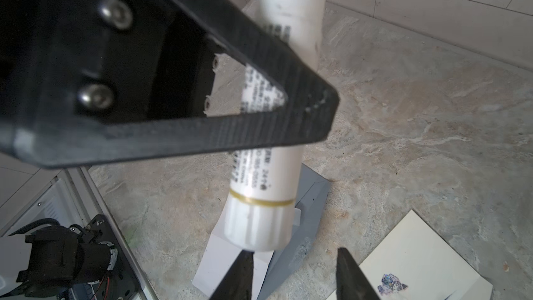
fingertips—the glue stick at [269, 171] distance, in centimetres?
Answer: My estimate: 5 centimetres.
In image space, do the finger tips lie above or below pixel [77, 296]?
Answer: In the image, the finger tips are above pixel [77, 296].
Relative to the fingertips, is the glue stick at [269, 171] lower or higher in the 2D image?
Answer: In the 2D image, the glue stick at [269, 171] appears higher than the fingertips.
